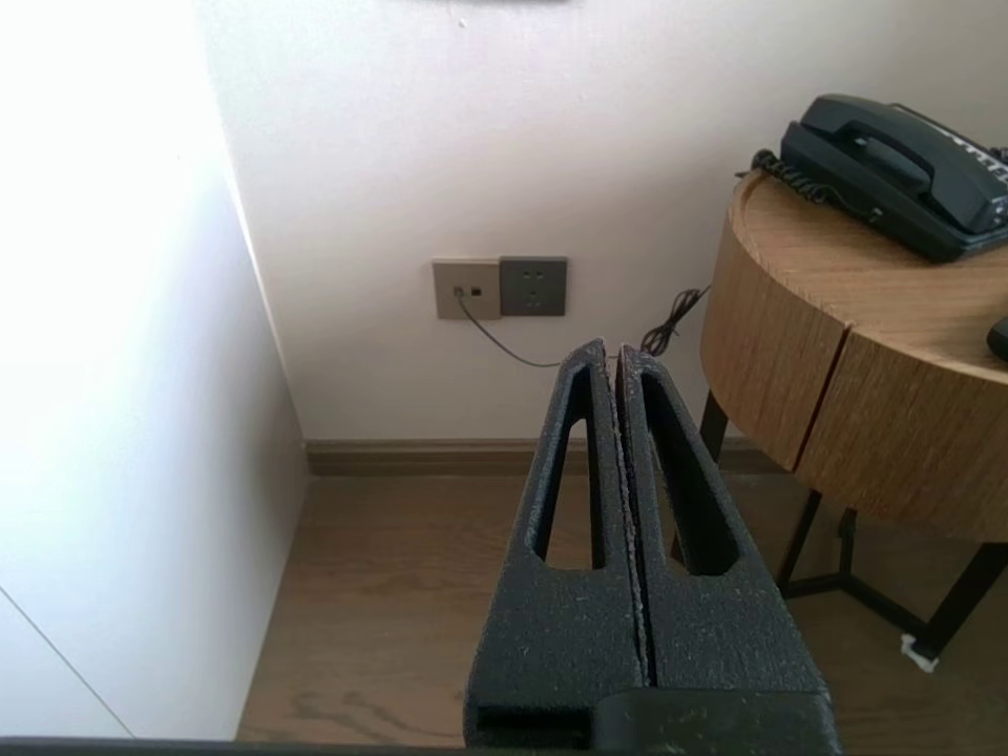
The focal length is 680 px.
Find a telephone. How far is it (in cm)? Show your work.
Position in the image: (949, 195)
Endpoints: (893, 238), (935, 123)
Apparent size = sqrt((935 - 893)**2 + (238 - 123)**2) = 122 px
Real size ~ 10.4 cm
Distance = focal length * real size / apparent size = 680 * 10.4 / 122 = 58.0 cm
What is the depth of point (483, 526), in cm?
108.9
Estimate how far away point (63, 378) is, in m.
0.521
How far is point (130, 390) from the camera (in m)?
0.612
